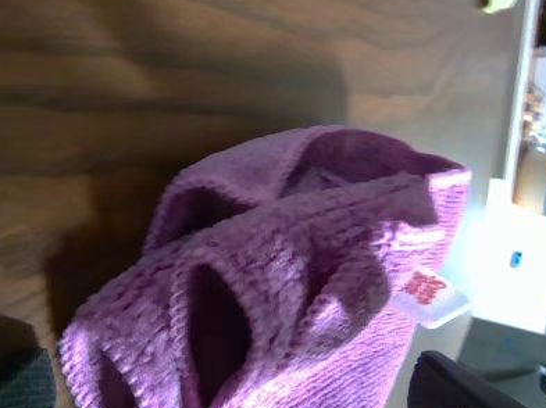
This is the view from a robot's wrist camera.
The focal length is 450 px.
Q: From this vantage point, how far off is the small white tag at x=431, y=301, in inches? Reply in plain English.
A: It's about 4.4 inches away.
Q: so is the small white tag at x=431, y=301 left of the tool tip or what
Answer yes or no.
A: No.
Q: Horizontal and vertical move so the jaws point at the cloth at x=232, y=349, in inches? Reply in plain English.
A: Roughly 0.1 inches to the right and 0.1 inches up.
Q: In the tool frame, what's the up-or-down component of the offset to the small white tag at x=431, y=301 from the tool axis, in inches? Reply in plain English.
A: Target offset 0.1 inches up.
